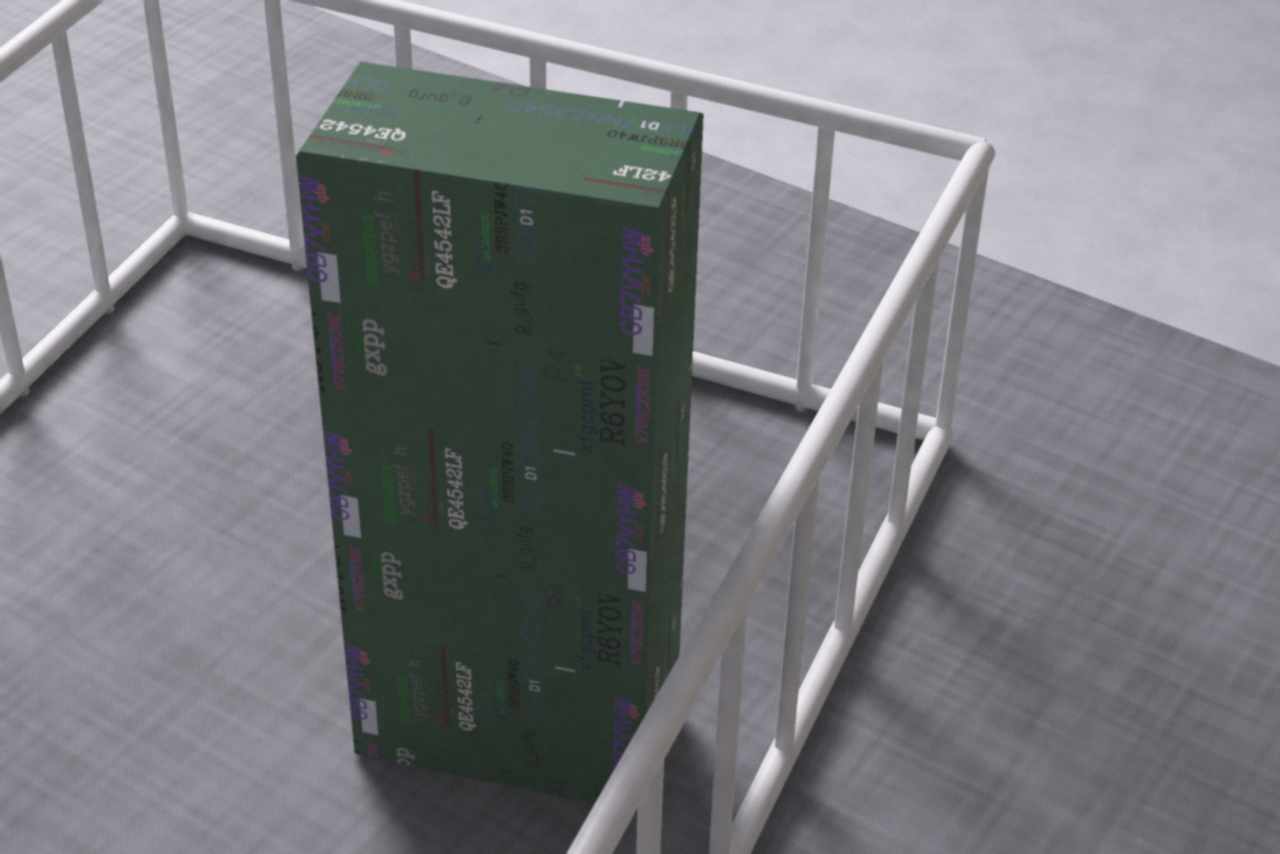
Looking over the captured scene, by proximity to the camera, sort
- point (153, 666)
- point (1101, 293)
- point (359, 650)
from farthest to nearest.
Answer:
point (1101, 293) > point (153, 666) > point (359, 650)

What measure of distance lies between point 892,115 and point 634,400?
1651 mm

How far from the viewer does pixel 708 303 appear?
2.396ft

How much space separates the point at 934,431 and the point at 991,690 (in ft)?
0.33

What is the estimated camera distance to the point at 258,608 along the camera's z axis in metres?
0.61

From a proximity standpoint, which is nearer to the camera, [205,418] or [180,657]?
[180,657]

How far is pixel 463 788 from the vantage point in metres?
0.57

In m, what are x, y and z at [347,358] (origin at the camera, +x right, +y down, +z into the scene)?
(-0.066, -0.015, 0.485)

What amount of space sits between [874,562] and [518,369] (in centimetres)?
18.3

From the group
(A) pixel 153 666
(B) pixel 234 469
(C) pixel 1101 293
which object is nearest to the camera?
(A) pixel 153 666

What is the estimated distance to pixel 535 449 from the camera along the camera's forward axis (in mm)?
488

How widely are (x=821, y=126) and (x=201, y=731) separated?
242 mm

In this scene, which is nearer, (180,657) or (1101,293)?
(180,657)

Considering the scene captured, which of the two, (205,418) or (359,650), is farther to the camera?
(205,418)

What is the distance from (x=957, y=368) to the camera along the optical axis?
65.4cm

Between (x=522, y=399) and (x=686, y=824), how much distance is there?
5.50 inches

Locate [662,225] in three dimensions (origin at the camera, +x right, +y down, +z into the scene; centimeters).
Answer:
(0.5, -4.1, 44.2)

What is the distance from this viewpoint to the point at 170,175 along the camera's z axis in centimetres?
73.7

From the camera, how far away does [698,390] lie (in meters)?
0.69

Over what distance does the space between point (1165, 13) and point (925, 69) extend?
288mm

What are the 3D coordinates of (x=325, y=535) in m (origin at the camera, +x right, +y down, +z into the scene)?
(-0.093, 0.032, 0.639)

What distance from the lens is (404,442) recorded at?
19.56 inches

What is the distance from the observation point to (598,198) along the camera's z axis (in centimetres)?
44.1
